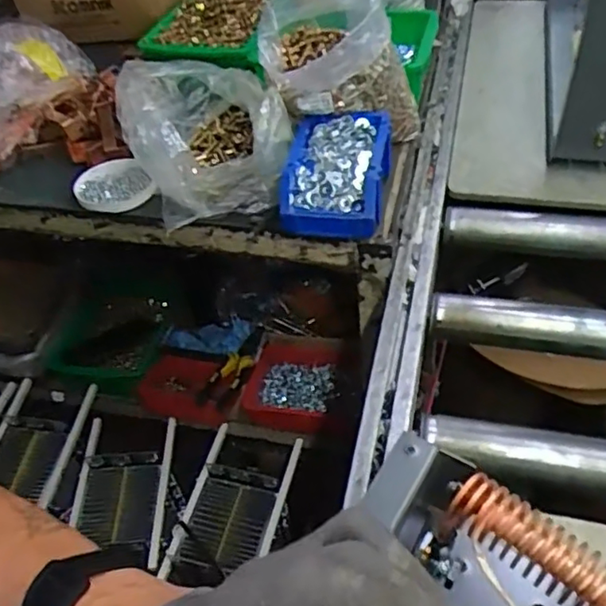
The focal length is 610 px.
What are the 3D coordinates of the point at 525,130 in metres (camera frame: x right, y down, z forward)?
(0.288, -0.224, 0.785)

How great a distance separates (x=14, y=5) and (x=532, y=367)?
999 mm

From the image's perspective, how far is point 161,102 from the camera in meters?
0.78

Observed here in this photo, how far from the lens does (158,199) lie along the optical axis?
29.06 inches

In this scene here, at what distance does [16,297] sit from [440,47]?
0.88m

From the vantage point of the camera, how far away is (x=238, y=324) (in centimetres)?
102.4

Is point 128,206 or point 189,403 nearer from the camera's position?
point 128,206

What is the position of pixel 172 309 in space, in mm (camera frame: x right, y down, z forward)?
(-246, 13, 1146)

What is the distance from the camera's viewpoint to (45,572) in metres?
0.33

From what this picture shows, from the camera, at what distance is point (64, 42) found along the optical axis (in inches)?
32.47

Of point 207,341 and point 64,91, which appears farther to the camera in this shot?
point 207,341

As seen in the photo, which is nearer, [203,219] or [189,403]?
[203,219]

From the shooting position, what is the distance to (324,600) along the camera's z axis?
21.2 cm

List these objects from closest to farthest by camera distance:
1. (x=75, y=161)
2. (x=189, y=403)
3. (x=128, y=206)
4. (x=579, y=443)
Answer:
(x=579, y=443) → (x=128, y=206) → (x=75, y=161) → (x=189, y=403)

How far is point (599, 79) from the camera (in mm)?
640

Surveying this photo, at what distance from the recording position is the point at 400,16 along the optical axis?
861 mm

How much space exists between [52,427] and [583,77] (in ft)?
2.93

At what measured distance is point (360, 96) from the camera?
683 mm

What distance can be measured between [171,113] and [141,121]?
0.06m

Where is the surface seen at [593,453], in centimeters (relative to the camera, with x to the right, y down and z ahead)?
(24.0, 12.5, 50.1)

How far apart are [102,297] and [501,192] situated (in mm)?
749

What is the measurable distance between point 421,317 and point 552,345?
137mm

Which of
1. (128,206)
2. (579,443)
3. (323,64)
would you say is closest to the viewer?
(579,443)
